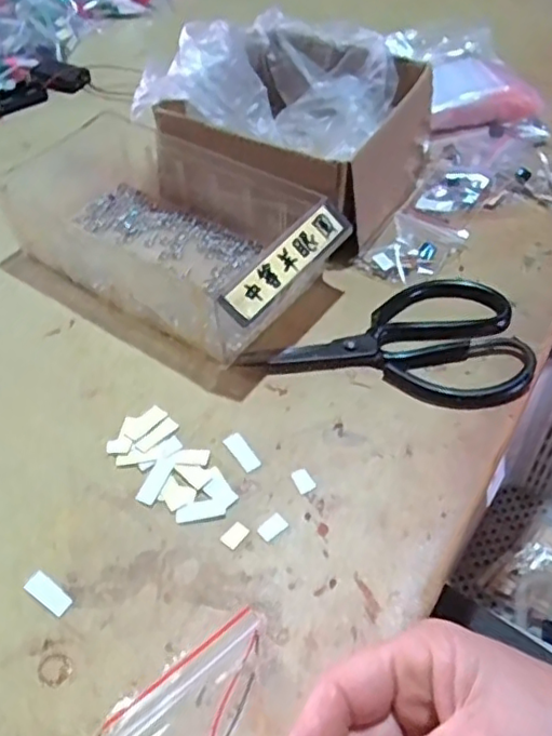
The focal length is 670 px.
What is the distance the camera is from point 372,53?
1.841 ft

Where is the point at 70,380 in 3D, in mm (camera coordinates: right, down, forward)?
(-137, 9, 451)

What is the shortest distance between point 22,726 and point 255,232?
0.361 metres

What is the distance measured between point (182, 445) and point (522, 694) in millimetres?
232

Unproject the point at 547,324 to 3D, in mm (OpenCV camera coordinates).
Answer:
(187, -30, 462)

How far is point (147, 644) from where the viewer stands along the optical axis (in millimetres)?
335

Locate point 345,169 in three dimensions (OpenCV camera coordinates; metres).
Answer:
(0.048, -0.137, 0.458)

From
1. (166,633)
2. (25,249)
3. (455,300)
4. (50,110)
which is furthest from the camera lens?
(50,110)

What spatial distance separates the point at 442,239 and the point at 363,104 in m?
0.148

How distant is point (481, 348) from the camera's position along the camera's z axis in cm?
44.3

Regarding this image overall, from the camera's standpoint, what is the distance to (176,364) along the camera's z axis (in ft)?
1.493

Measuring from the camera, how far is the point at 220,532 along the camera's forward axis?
371 millimetres

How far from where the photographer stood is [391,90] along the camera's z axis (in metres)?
0.566

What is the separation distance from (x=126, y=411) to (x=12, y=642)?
0.146 meters

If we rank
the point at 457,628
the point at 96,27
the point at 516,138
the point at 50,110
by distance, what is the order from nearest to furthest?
the point at 457,628 < the point at 516,138 < the point at 50,110 < the point at 96,27

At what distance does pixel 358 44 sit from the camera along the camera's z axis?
0.563 m

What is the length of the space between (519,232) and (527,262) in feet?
0.113

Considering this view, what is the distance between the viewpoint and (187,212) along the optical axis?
1.825 feet

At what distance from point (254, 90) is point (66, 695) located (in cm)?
45.1

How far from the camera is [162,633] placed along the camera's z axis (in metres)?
0.338

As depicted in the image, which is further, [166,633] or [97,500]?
[97,500]

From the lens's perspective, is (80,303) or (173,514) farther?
(80,303)

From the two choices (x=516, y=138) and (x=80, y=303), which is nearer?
(x=80, y=303)
